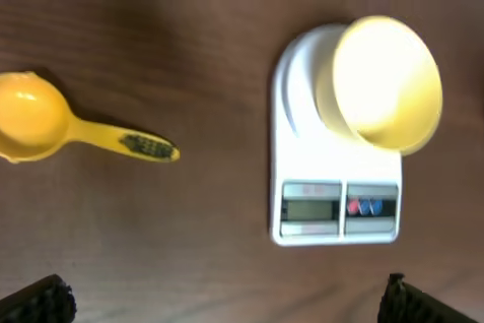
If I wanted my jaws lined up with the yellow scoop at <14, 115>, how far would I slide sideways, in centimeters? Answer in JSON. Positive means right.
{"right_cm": -16.6}
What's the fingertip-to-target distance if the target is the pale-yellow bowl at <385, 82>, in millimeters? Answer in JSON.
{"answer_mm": 315}
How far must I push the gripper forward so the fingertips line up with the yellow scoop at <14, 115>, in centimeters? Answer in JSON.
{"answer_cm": 17.8}
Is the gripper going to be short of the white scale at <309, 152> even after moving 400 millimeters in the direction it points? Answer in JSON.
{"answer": false}
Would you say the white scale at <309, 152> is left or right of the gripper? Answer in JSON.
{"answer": "right"}
